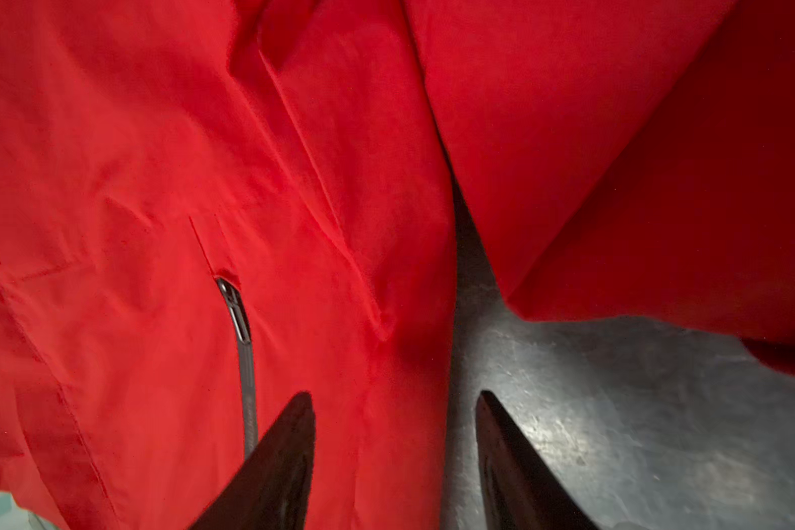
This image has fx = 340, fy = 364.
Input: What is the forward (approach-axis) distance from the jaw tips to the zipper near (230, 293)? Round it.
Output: Looks like 8 centimetres.
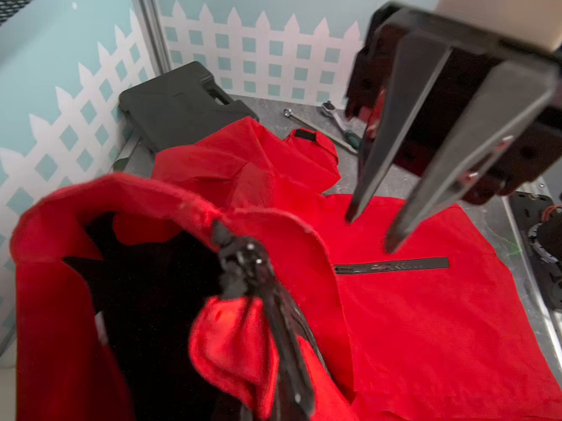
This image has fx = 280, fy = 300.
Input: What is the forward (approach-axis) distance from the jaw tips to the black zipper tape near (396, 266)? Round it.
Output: Looks like 27 centimetres.
